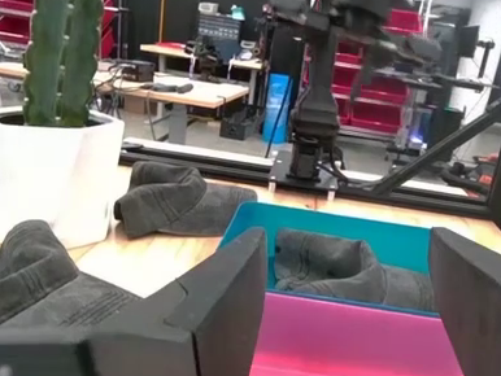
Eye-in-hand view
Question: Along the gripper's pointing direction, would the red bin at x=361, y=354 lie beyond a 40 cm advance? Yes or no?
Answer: No.

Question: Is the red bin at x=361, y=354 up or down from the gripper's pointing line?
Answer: Down.

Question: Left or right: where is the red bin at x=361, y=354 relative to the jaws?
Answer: right

